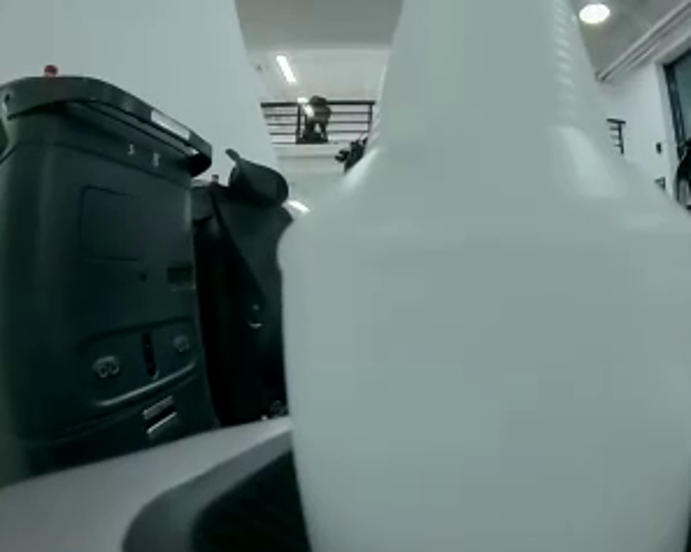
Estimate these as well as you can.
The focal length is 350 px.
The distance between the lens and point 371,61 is 559.0cm.
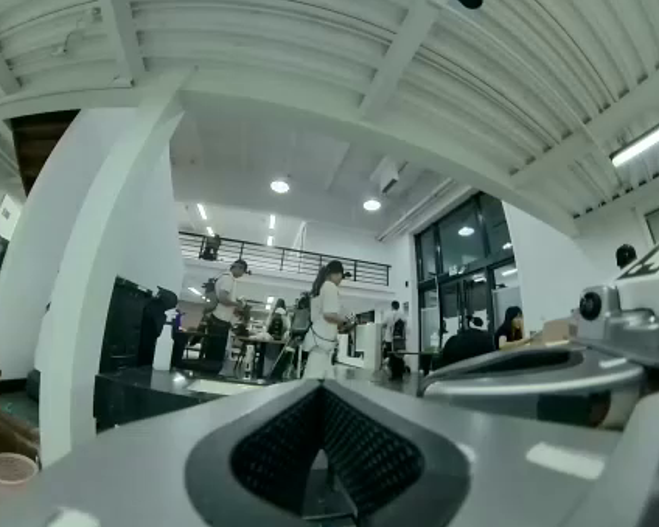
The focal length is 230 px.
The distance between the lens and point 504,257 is 418.5cm.
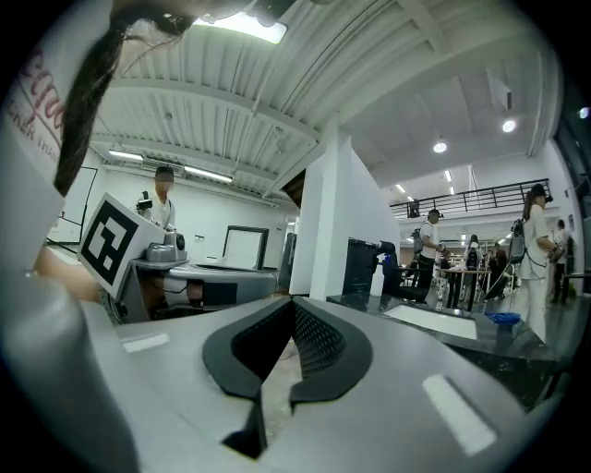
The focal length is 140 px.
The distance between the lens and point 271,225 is 455.1cm.
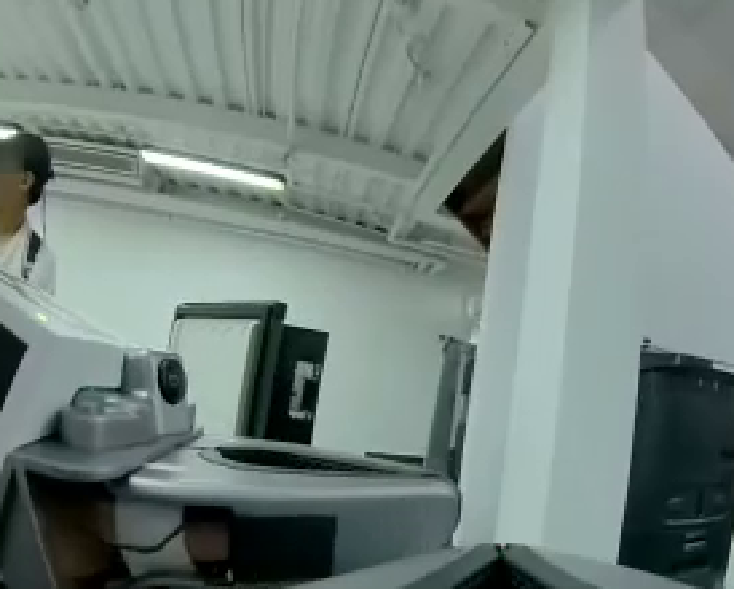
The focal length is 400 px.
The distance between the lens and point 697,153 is 200.8cm.
